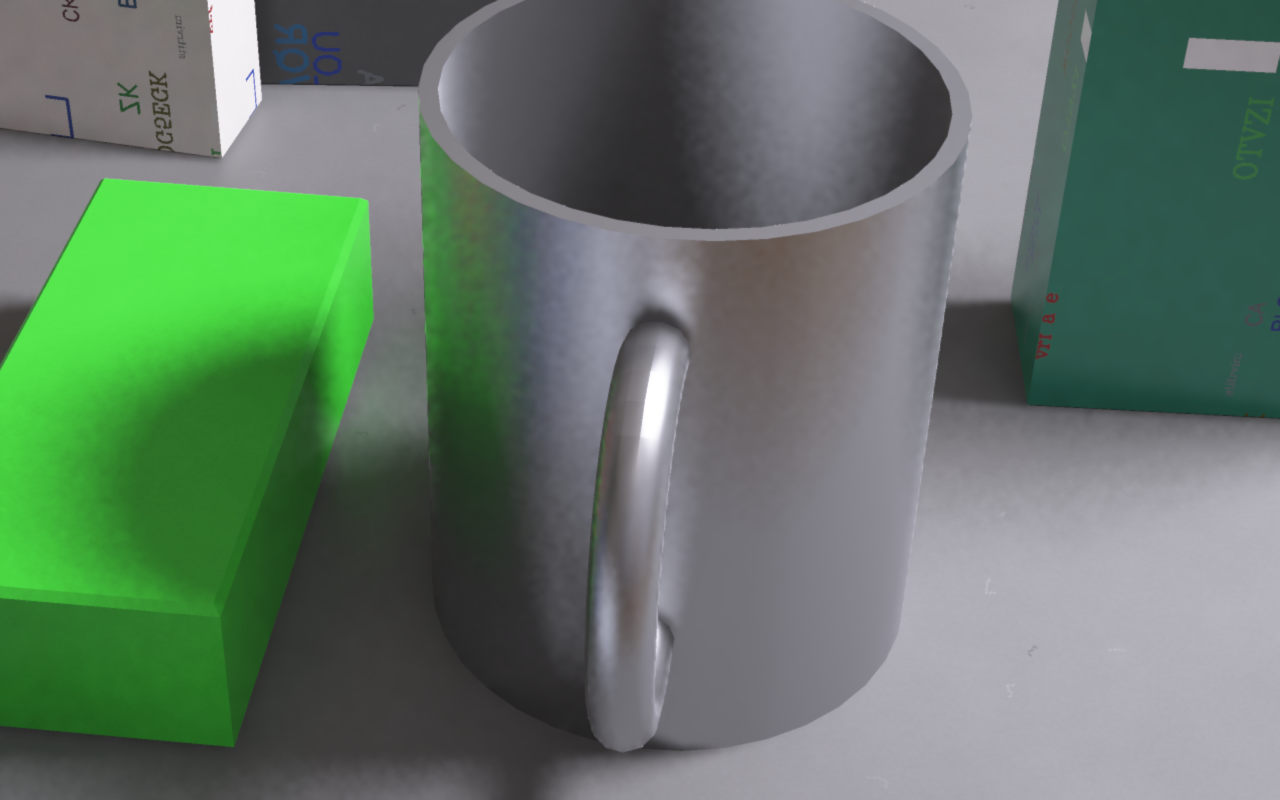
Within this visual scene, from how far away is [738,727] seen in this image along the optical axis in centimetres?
36.7

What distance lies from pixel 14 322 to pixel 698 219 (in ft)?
0.494

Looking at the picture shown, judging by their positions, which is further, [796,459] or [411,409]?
[411,409]

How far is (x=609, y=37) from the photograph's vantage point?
37.7 cm

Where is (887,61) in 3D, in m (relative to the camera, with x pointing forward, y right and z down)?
(0.364, 0.040, -0.055)

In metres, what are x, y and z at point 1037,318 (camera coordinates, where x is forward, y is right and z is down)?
(0.439, 0.078, -0.016)

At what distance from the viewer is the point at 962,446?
43.6cm

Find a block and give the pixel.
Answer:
(170, 451)

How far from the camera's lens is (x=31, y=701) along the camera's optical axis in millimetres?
362

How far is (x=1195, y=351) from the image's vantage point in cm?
43.7

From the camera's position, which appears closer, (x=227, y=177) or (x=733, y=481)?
(x=733, y=481)

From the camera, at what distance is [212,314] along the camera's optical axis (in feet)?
1.341

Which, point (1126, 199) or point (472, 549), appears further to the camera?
point (1126, 199)

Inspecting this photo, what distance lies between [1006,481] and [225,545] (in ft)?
0.503

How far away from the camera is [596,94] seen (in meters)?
0.383

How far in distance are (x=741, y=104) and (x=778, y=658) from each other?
0.096m

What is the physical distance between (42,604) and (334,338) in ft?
0.300

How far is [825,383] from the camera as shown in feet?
1.080
